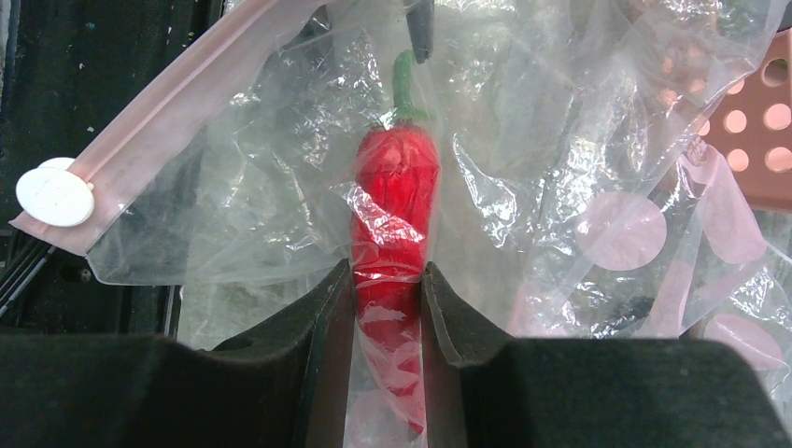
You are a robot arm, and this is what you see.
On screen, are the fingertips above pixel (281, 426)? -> yes
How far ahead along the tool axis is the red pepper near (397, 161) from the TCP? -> about 0.2 in
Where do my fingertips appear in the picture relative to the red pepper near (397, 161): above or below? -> below
